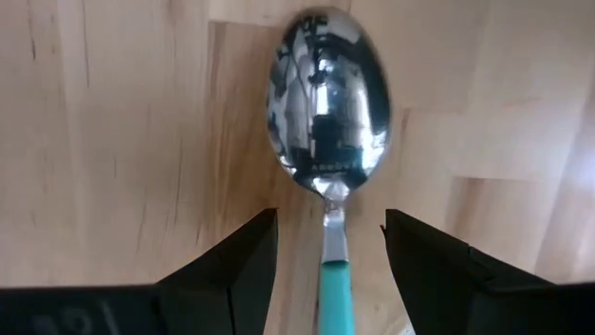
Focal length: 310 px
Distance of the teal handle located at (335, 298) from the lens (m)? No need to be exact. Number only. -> 0.10
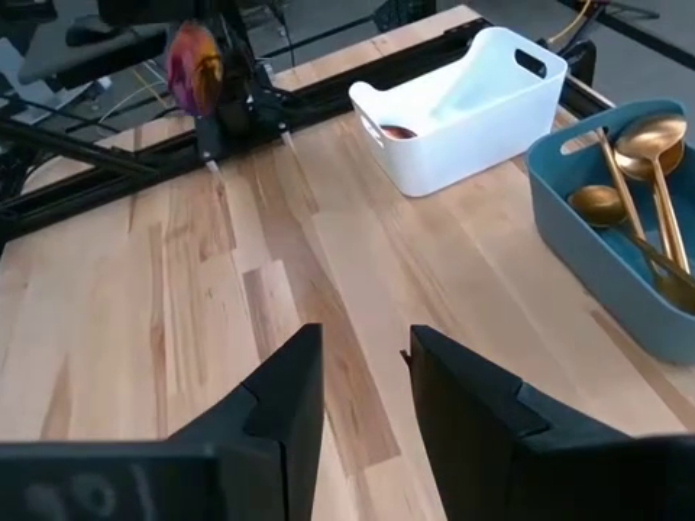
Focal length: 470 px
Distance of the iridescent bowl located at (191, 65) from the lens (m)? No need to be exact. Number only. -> 0.52
